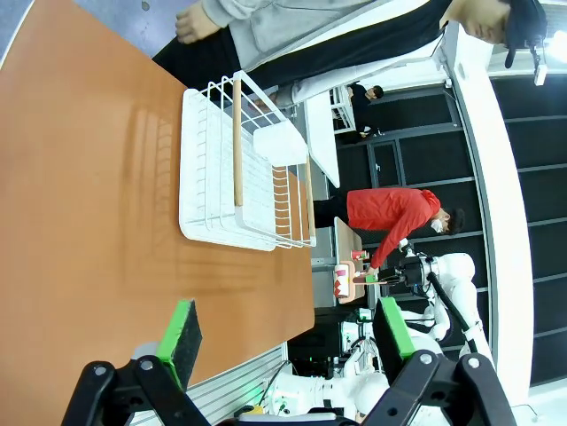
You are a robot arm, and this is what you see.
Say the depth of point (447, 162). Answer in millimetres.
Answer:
It's roughly 3109 millimetres from the lens.
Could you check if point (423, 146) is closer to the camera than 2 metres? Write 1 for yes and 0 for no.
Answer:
0
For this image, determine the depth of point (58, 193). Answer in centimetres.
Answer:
It's 33.1 centimetres away.
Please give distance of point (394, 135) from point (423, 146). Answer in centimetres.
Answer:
Around 34.4 centimetres.
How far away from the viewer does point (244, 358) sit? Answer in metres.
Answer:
It's roughly 0.681 metres from the lens.
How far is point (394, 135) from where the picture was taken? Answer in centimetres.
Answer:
That's 335.5 centimetres.
